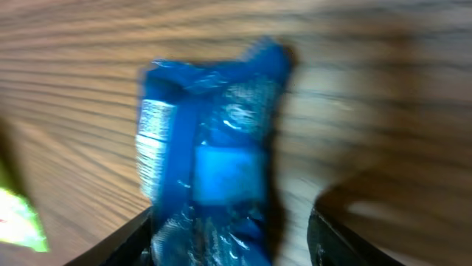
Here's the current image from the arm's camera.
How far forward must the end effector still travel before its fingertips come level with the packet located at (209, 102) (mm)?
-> 10 millimetres
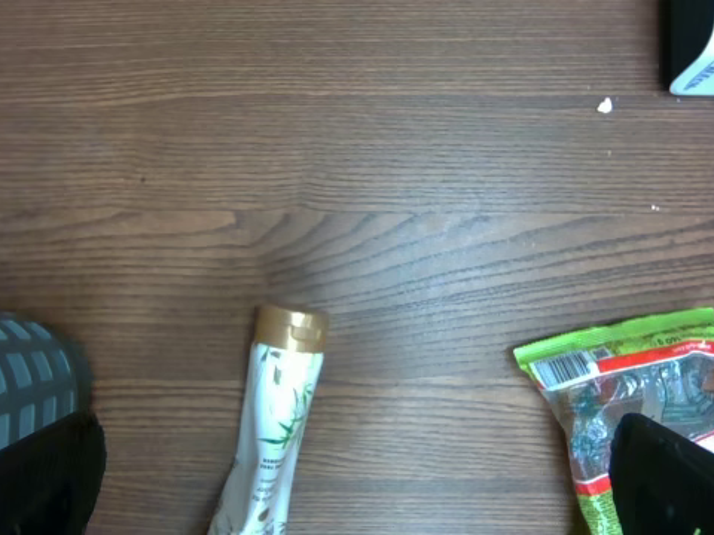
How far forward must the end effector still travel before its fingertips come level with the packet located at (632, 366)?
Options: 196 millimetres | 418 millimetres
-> 196 millimetres
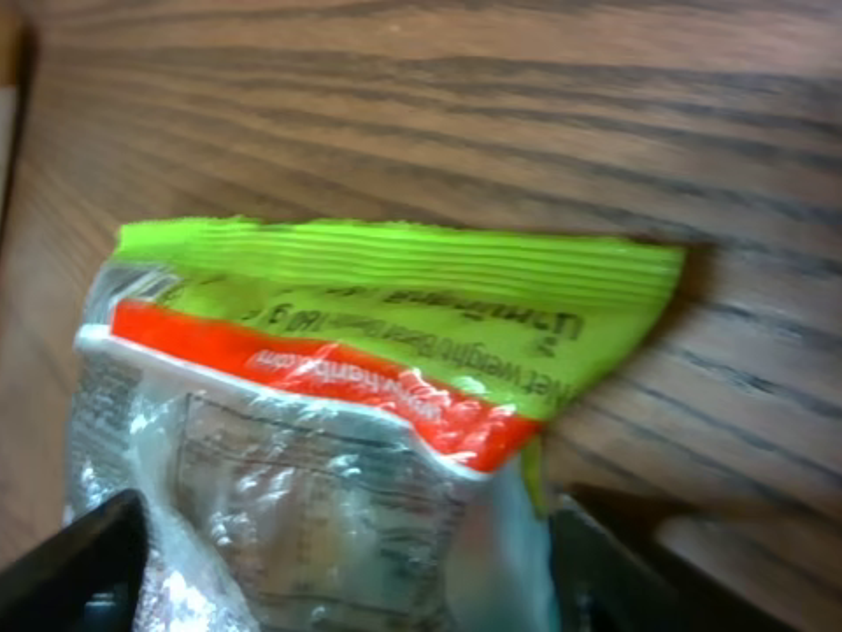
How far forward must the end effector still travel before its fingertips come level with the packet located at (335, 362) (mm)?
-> 12 millimetres
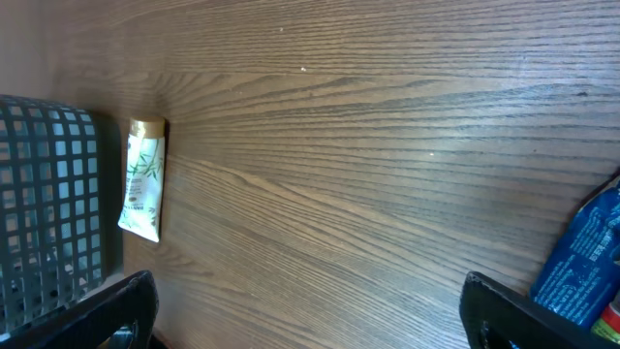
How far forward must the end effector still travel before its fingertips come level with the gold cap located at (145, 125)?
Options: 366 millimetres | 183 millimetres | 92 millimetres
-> 366 millimetres
